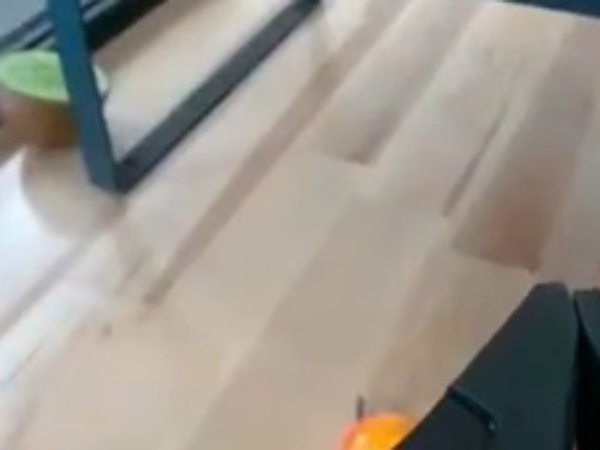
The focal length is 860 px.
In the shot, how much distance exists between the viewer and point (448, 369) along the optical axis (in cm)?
31.2

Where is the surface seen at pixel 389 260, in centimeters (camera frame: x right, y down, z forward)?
(3.9, 1.5, 35.9)

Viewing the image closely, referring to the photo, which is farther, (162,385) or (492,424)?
(162,385)

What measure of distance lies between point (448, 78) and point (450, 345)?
19.4cm

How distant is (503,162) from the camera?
0.404 meters

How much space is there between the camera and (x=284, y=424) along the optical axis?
0.303m

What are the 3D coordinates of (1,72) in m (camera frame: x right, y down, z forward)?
(-0.131, -0.070, 0.423)

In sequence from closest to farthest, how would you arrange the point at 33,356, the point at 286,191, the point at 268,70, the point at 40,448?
the point at 40,448
the point at 33,356
the point at 286,191
the point at 268,70

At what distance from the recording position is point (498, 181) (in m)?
0.393

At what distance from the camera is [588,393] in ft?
0.276

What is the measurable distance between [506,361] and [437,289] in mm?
266

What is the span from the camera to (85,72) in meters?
0.371

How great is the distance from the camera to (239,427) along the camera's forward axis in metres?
0.305

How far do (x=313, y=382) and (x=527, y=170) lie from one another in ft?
0.506

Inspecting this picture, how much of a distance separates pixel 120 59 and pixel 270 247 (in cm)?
18.7

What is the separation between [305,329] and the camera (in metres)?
0.335

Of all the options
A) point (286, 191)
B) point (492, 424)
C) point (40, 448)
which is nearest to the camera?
point (492, 424)

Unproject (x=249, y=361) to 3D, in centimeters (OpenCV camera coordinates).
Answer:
(-1.6, 4.9, 32.6)

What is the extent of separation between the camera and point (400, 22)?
519 mm

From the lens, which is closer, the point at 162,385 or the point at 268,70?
the point at 162,385

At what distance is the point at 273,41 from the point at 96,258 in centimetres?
18.9

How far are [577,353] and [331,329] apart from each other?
0.828ft

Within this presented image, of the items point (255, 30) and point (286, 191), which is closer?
point (286, 191)
